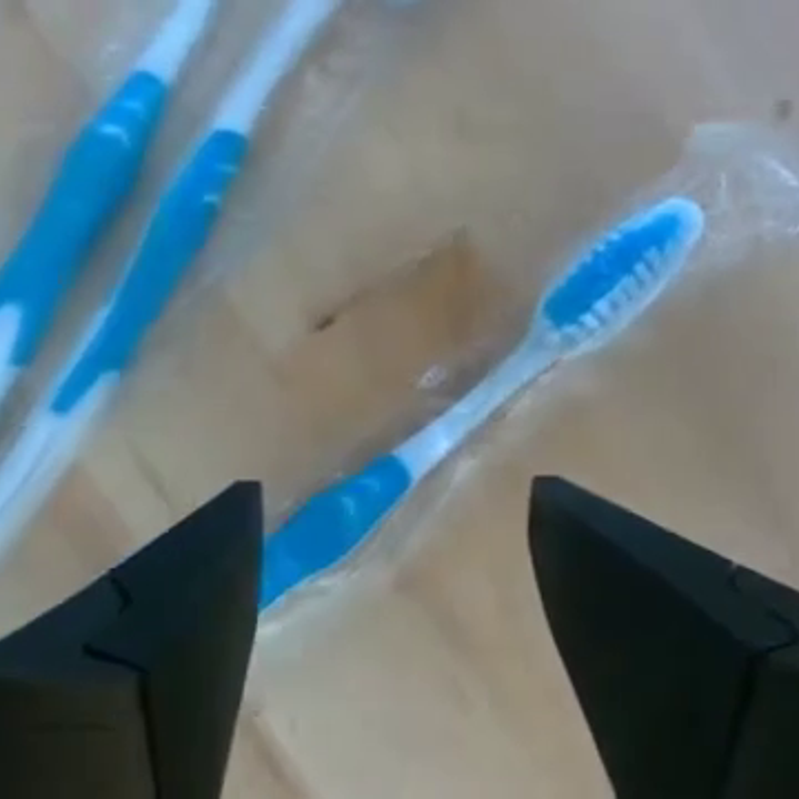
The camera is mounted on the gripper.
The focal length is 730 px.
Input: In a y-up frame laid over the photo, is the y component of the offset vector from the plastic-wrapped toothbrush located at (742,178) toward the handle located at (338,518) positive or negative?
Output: Negative
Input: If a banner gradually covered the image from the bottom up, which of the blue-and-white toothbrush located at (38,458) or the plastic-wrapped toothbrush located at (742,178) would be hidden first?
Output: The blue-and-white toothbrush
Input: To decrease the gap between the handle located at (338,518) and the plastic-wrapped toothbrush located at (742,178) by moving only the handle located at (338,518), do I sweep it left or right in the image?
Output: Right
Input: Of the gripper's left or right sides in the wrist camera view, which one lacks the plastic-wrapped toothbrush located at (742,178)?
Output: Left
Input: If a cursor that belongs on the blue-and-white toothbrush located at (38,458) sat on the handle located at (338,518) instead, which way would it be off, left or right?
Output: Right
